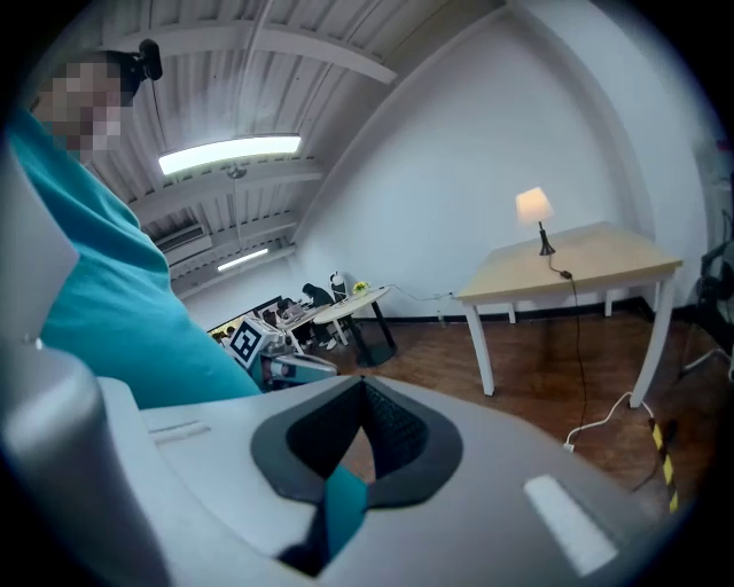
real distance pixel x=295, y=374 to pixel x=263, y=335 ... 0.085 metres
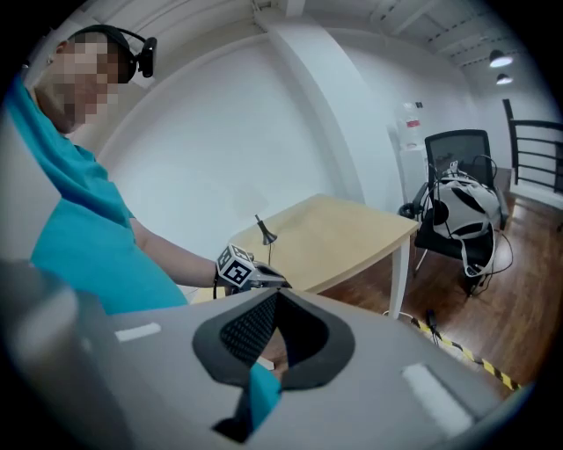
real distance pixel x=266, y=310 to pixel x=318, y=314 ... 0.039 metres
